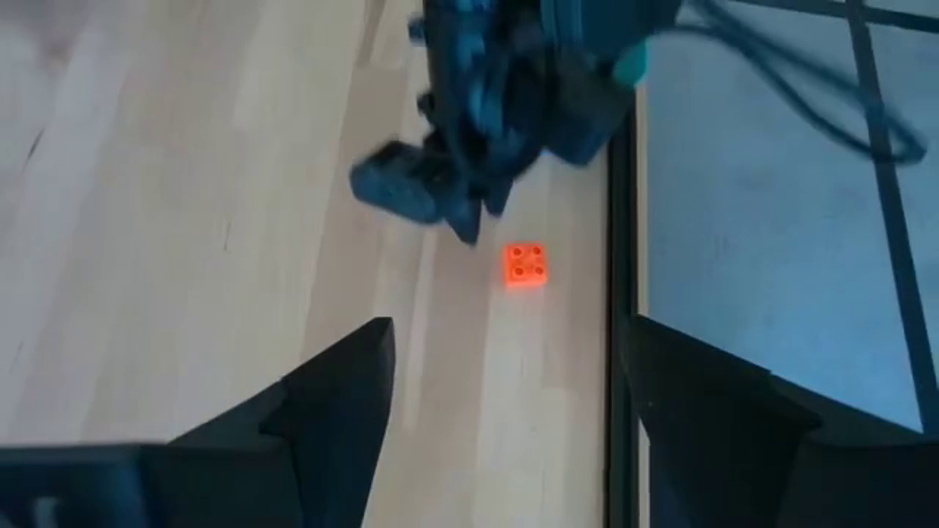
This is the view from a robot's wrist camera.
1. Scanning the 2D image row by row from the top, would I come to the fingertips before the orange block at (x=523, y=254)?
No.
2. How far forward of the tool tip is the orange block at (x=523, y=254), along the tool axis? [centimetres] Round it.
27 centimetres from the fingertips.
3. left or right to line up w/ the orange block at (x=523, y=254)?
My answer: right.
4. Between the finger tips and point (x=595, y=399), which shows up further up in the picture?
In the picture, the finger tips appear further up.
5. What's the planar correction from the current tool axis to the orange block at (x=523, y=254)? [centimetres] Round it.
You'd move 3 centimetres to the right and 8 centimetres down.
